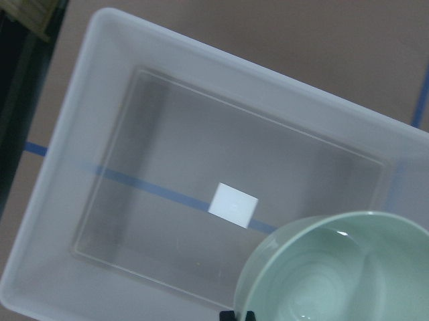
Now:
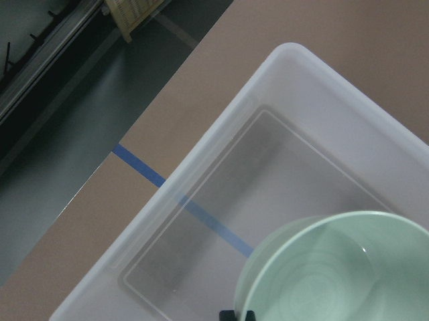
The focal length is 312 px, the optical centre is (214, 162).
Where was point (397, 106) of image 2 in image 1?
[254, 27]
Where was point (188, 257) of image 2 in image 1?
[120, 215]
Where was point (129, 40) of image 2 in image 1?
[46, 39]
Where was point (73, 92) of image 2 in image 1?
[13, 109]
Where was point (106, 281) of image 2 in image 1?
[60, 257]
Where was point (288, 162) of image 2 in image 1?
[176, 108]
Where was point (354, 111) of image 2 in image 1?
[186, 48]
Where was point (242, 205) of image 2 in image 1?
[151, 157]
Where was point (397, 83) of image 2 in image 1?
[248, 6]
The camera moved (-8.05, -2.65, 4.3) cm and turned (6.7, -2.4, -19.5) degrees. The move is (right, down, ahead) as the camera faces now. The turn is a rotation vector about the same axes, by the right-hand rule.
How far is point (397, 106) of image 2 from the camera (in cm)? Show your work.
Match in image 1: (254, 27)
Lens distortion: small
Without the rotation = (254, 27) rotated by (-6.7, 2.4, 19.5) degrees = (301, 89)
Parallax in x = 301 - 397 = -96 px
Pixels from centre = 301 - 214 = 87 px
Depth = (focal length * move right - pixels from centre * move ahead) / parallax = (312 * (-8.05) - 87 * 4.3) / (-96) = (-2511.6 - 374.1) / (-96) = -2885.7 / (-96) = 30.1 cm
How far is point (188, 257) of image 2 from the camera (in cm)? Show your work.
Match in image 1: (120, 215)
Lens distortion: small
Without the rotation = (120, 215) rotated by (-6.7, 2.4, 19.5) degrees = (114, 219)
Parallax in x = 114 - 188 = -74 px
Pixels from centre = 114 - 214 = -100 px
Depth = (focal length * move right - pixels from centre * move ahead) / parallax = (312 * (-8.05) - (-100) * 4.3) / (-74) = (-2511.6 - (-430)) / (-74) = -2081.6 / (-74) = 28.1 cm
